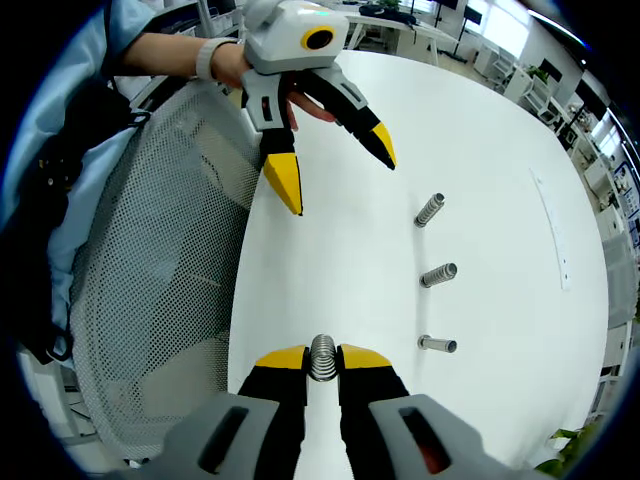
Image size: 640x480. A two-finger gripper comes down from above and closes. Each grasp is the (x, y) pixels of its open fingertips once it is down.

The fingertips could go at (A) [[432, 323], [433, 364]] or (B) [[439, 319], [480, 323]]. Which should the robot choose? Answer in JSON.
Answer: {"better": "A", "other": "misses"}

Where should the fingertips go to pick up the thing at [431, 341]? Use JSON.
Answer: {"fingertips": [[433, 330], [440, 356]]}

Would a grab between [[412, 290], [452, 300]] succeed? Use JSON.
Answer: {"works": false, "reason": "slips"}

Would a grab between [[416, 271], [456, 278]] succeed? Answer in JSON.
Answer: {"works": true}

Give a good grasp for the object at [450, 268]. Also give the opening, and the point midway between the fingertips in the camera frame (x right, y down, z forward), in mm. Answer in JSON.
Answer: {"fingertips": [[431, 260], [443, 292]], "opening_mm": 37, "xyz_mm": [118, 30, 196]}

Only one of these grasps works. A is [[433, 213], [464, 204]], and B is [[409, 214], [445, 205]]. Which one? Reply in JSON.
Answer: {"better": "B", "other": "finger_hits_object"}

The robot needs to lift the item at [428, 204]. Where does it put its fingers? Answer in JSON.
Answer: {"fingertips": [[416, 211], [441, 211]]}

